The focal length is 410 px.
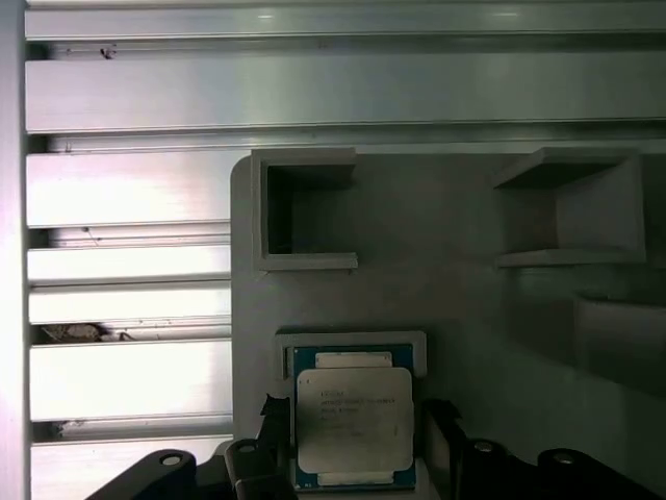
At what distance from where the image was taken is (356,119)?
0.577 ft

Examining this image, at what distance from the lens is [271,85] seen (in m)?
0.17

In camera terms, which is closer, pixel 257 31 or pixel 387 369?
pixel 387 369

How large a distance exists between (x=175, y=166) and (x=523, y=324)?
0.16 m

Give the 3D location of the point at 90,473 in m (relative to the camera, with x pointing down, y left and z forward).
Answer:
(0.090, 0.100, 0.168)

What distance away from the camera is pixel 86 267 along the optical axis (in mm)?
171

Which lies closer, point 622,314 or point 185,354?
point 622,314

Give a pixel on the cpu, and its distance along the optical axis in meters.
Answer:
(353, 423), 0.151 meters

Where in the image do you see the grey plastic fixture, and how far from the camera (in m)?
(457,291), 0.168 m

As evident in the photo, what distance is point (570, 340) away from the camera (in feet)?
0.56

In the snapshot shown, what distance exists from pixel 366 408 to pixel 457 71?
14.5cm

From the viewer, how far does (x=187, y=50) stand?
0.18 metres

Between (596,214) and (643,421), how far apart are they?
0.09 metres

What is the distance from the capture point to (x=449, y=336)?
0.551 feet

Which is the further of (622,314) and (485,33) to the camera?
(485,33)

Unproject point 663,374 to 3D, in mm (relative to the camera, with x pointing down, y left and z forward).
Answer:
(38, -106, 130)

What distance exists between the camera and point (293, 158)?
0.13 m

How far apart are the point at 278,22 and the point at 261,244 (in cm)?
10.9

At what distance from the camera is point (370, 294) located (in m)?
0.17
